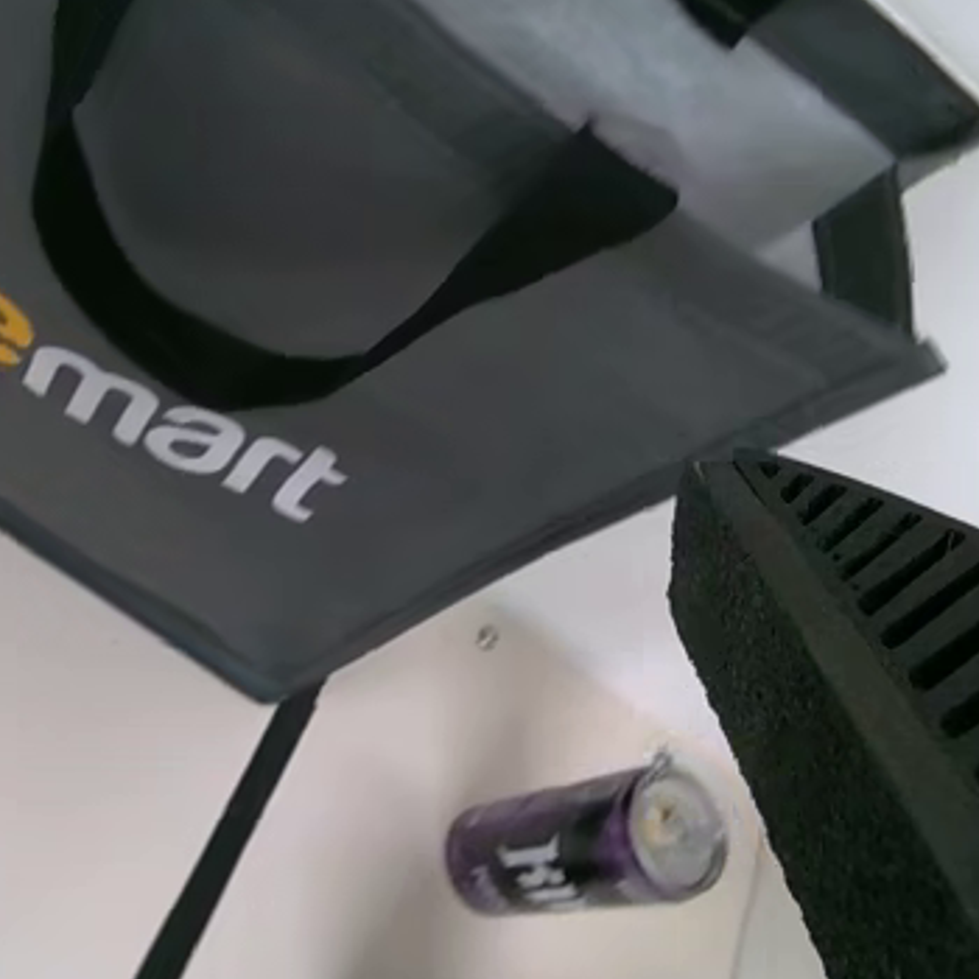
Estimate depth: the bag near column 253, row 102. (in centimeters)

25.2 centimeters

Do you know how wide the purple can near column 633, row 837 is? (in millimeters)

52 millimeters

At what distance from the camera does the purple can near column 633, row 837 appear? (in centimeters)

46.5 centimeters

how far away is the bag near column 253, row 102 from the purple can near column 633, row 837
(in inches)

14.0 inches

